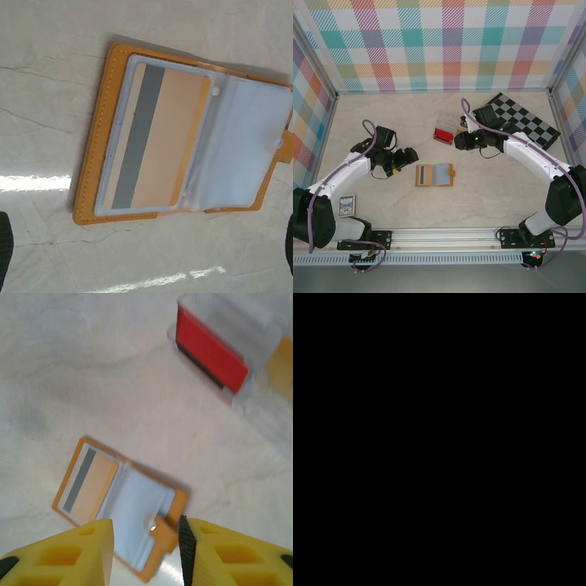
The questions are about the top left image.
The gripper's remaining advance to be level with the orange card at [160, 138] is 10 centimetres.
